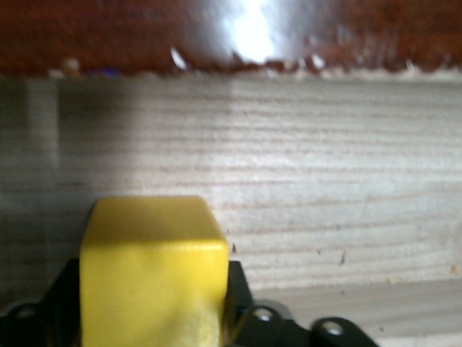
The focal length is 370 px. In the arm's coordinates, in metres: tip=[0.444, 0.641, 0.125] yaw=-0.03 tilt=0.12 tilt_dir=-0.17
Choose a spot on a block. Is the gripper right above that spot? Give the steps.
Block: at (151, 281)
Going straight down, the gripper lands at: (157, 279)
Offset right in the image ≈ -0.004 m
Offset up in the image ≈ 0.021 m
Image right, in the arm's axes = (cos(yaw), sin(yaw)) = (cos(-0.03), sin(-0.03)) = (1.000, -0.030)
Image up, in the arm's axes = (-sin(yaw), cos(yaw)) = (0.030, 1.000)
Move = offset right × image right + offset up × image up = -0.004 × (1.000, -0.030) + 0.021 × (0.030, 1.000) = (-0.003, 0.021) m
Goal = tip + move = (0.444, 0.641) + (-0.003, 0.021) = (0.441, 0.662) m
Length of the move = √((-0.003)² + 0.021²) = 0.021 m
Lined up (within 0.02 m)? 0.021 ≥ 0.02, so no
